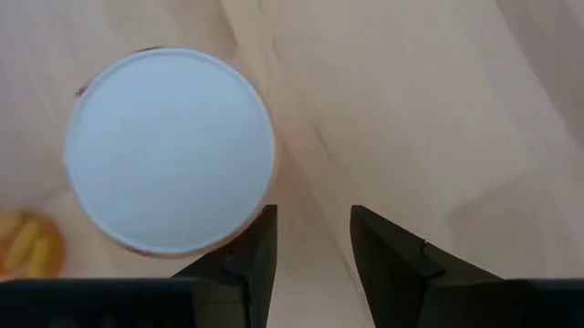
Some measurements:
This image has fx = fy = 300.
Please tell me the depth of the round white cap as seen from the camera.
Approx. 6.6 cm
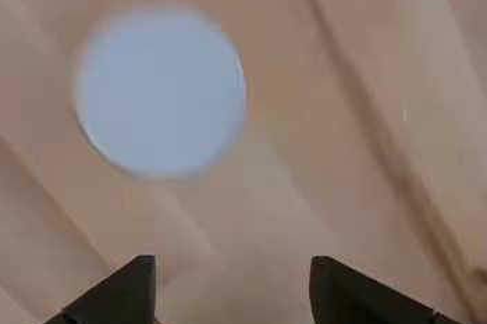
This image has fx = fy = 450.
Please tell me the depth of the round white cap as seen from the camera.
Approx. 11.8 cm
